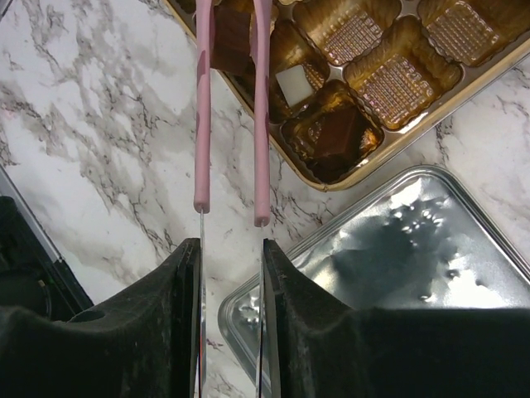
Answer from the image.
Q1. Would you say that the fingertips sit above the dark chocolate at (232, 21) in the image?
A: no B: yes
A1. A

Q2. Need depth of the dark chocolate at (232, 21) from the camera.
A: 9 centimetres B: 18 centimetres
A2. B

